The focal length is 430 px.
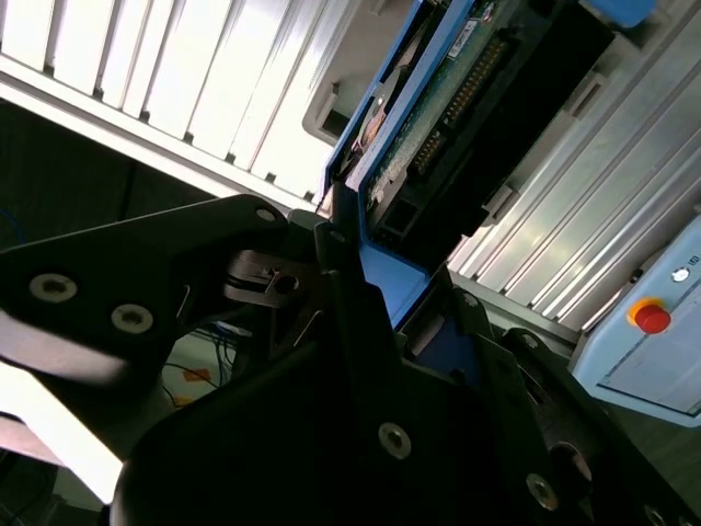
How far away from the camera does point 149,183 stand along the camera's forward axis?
126.5 cm

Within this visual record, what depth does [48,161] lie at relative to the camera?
1232mm

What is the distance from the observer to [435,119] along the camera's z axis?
0.385 ft

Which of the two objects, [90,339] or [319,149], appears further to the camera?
[319,149]

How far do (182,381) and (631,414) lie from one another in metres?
1.827

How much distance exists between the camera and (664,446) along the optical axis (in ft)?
6.388

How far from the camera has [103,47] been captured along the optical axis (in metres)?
0.345

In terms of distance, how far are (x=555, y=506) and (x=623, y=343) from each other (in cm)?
48.2

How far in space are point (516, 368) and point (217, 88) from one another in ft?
1.149

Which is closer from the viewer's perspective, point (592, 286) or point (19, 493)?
point (592, 286)

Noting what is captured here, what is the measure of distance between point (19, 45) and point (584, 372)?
0.621m

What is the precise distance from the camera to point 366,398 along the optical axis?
0.225ft

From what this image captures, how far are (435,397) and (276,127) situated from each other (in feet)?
1.114

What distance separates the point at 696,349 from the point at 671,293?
0.318ft

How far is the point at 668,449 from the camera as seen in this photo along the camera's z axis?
1.956m

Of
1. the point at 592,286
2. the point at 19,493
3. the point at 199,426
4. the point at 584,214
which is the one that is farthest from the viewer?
the point at 19,493

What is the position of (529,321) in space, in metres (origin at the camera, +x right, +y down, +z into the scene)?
(0.208, 0.070, 0.498)

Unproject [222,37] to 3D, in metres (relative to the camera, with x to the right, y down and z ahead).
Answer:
(-0.101, -0.178, 0.343)

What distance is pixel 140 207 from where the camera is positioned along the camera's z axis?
1304 mm

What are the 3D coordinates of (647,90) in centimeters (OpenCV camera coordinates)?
(25.7, -14.7, 36.9)

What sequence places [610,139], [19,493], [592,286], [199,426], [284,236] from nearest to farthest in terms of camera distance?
[199,426] < [284,236] < [610,139] < [592,286] < [19,493]

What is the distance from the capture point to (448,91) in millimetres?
115

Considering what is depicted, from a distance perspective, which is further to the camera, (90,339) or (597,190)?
(597,190)
